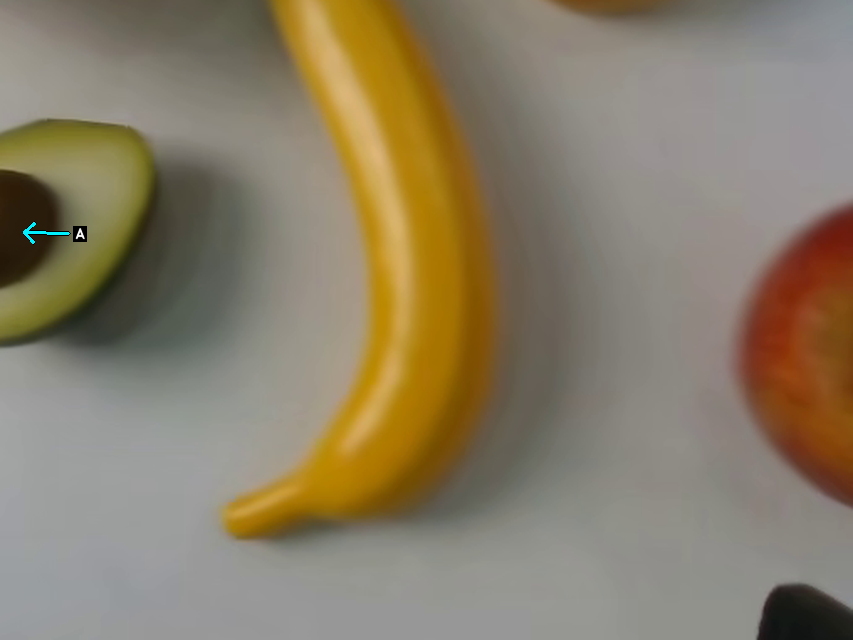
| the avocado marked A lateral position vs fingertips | Left by 8.8 centimetres |
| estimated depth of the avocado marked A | 29.6 centimetres |
